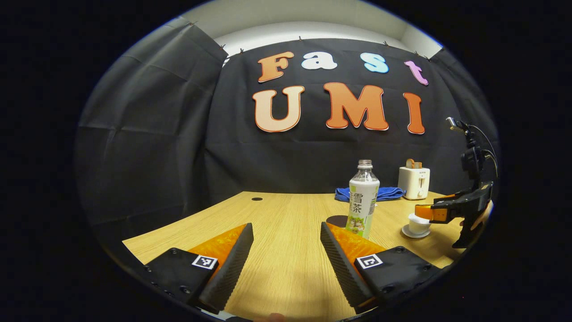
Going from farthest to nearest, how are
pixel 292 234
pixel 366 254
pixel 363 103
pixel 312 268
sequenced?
pixel 363 103 → pixel 292 234 → pixel 312 268 → pixel 366 254

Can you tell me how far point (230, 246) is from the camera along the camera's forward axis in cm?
9.2

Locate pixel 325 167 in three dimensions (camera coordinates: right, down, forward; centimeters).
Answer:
(21.0, 1.9, 76.2)

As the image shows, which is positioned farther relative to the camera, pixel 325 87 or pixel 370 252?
pixel 325 87

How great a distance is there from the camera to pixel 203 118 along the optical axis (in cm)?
78.6

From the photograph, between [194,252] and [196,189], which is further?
[196,189]

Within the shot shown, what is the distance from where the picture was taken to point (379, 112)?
67.1 cm

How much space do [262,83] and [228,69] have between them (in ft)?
1.331

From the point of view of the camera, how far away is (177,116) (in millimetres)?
605

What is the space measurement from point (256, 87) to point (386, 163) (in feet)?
3.226

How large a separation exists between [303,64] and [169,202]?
127.5 centimetres

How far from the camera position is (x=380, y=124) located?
0.679 meters

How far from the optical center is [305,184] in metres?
0.781

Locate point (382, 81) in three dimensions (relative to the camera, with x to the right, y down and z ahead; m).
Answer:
(0.649, -0.638, 0.638)

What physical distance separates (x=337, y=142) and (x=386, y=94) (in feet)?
1.749

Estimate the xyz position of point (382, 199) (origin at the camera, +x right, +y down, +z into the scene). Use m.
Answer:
(0.452, 0.186, 0.544)

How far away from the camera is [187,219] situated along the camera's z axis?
0.353m

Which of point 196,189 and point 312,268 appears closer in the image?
point 312,268

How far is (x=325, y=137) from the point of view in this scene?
74.6 centimetres

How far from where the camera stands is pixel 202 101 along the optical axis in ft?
2.514

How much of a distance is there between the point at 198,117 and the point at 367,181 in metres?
0.967

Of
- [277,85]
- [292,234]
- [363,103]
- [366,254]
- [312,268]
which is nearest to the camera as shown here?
[366,254]

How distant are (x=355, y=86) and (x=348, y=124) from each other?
1.020 ft
